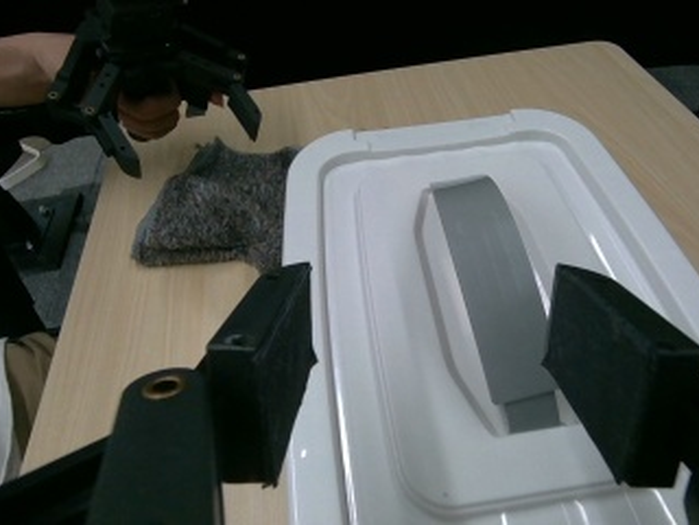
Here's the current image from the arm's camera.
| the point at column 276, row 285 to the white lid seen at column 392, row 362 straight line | 9.6 centimeters |
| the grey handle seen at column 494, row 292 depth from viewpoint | 15.5 centimeters |
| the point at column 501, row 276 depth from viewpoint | 15.6 centimeters |
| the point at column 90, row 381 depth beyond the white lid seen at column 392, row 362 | 16.2 centimeters |
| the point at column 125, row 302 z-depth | 38.0 centimeters |
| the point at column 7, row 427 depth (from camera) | 39.6 centimeters |
